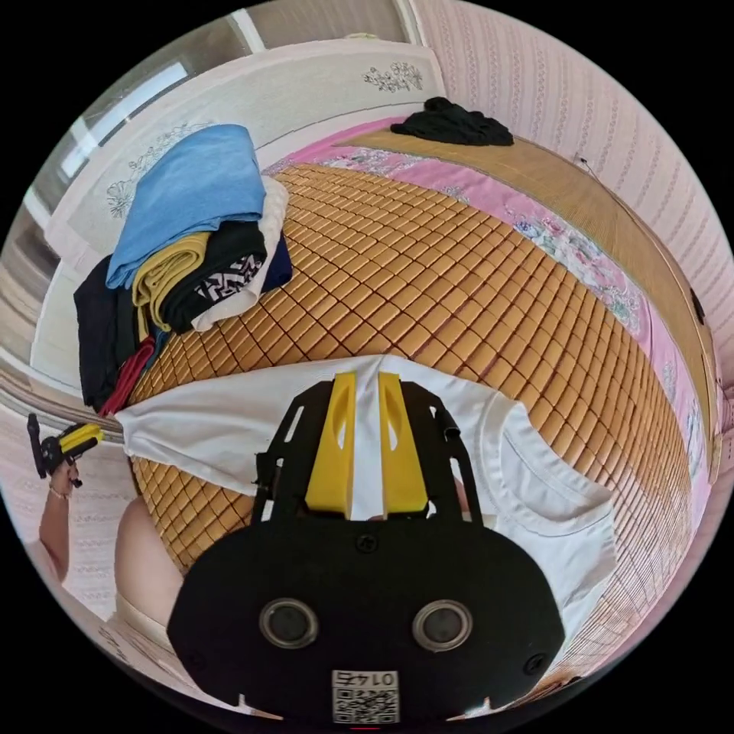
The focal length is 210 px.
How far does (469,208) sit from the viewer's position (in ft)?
0.830

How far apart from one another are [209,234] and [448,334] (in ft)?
0.909

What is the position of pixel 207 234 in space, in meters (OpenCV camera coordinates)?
(-0.173, -0.152, 0.159)

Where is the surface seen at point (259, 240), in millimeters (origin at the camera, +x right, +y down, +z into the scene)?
(-118, -147, 186)

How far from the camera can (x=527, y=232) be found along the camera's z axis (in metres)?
0.230

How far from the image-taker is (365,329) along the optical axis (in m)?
0.211

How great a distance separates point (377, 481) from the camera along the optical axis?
0.164 m

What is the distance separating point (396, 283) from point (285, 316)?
131mm

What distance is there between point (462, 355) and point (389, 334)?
0.239ft

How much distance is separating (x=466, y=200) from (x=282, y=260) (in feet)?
1.007

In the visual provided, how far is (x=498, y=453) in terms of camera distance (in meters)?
0.157

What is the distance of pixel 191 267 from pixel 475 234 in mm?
349

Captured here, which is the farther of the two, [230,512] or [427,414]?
[230,512]

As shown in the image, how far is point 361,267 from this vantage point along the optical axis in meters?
0.238

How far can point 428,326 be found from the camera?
20.3 centimetres

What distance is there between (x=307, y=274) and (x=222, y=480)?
261 millimetres

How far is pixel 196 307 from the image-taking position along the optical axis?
200 mm

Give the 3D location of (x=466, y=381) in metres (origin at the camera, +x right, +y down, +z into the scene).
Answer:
(0.087, 0.004, 0.183)

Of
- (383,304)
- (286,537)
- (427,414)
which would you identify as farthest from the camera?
(383,304)

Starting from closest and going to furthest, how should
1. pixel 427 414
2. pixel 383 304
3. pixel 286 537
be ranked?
pixel 286 537, pixel 427 414, pixel 383 304

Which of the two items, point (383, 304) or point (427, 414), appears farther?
point (383, 304)

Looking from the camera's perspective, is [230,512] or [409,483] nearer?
[409,483]

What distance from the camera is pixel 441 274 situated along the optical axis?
0.221 meters
